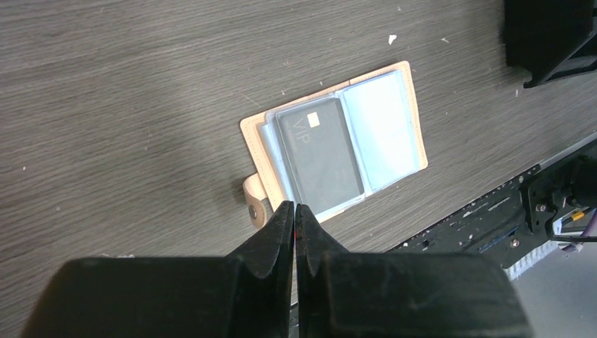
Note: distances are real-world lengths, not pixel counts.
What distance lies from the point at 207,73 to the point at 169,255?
13.4cm

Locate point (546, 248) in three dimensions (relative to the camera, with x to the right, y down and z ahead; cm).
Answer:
(33.3, 10.4, 40.3)

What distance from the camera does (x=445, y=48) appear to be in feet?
0.970

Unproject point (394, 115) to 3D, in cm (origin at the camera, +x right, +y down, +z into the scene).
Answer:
(8.3, -4.8, 26.3)

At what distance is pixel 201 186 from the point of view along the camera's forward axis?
8.80 inches

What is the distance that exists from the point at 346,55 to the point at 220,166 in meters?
0.139

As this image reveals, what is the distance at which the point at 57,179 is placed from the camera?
188 mm

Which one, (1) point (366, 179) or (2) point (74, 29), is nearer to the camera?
(2) point (74, 29)

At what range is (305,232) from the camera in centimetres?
10.1

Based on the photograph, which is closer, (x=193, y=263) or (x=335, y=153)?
(x=193, y=263)

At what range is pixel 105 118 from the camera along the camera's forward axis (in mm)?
194

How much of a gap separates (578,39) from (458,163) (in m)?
0.144

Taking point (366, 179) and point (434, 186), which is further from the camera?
point (434, 186)

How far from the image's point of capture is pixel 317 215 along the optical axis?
0.254 metres

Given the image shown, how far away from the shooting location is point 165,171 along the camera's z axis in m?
0.212

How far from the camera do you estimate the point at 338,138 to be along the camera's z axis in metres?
0.251

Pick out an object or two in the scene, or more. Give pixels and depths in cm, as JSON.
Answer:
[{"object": "table", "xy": [127, 105], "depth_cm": 19.8}, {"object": "card holder", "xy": [384, 130], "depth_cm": 26.2}]

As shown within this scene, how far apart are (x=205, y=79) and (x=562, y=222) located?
486 mm
